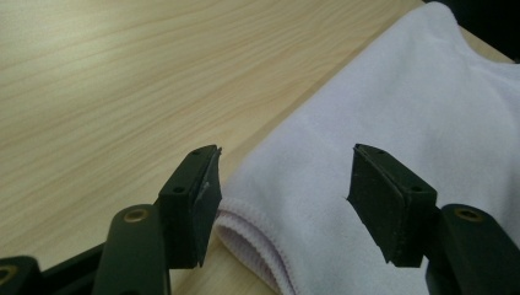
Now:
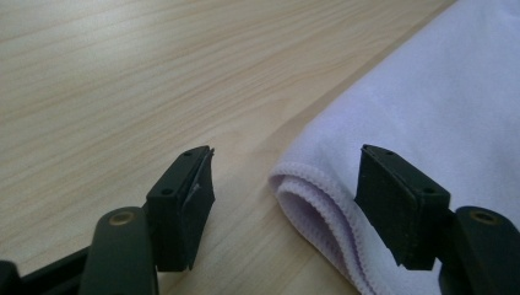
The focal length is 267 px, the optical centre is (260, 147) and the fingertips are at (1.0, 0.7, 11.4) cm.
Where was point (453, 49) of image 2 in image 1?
[386, 72]
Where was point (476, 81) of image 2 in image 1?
[408, 100]
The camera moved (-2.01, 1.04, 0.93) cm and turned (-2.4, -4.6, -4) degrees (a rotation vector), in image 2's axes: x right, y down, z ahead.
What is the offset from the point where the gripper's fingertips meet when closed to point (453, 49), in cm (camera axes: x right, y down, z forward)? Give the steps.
Same point in image 1: (386, 72)
Lens distortion: small
Corrected for the turn = (386, 72) rotated by (2.4, 4.6, 4) degrees = (421, 66)
Parallax in x = 421 - 453 = -32 px
Pixels from centre = 421 - 260 = 161 px
Depth = (focal length * move right - pixels from centre * move ahead) / parallax = (267 * (-2.01) - 161 * 0.93) / (-32) = (-536.67 - 149.73) / (-32) = -686.4 / (-32) = 21.4 cm
Right of the camera: about 15.6 cm
Down from the camera: about -8.0 cm
From the fingertips = (right, down, depth) - fingertips = (15.6, -8.0, 21.4) - (1.0, 0.7, 11.4) = (14.6, -8.7, 10.0) cm
Between the fingers? no
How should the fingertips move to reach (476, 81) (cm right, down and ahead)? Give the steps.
Same point in image 1: (408, 100)
Lens distortion: small
Corrected for the turn = (408, 100) rotated by (2.4, 4.6, 4) degrees = (442, 98)
Parallax in x = 442 - 476 = -34 px
Pixels from centre = 442 - 260 = 182 px
Depth = (focal length * move right - pixels from centre * move ahead) / parallax = (267 * (-2.01) - 182 * 0.93) / (-34) = (-536.67 - 169.26) / (-34) = -705.93 / (-34) = 20.8 cm
Right of the camera: about 17.0 cm
Down from the camera: about -5.2 cm
From the fingertips = (right, down, depth) - fingertips = (17.0, -5.2, 20.8) - (1.0, 0.7, 11.4) = (16.0, -5.9, 9.4) cm
Between the fingers? no
